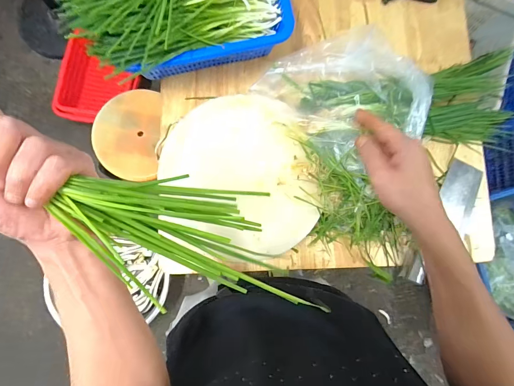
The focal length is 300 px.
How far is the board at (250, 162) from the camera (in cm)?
63.2
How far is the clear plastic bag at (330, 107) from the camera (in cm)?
65.7
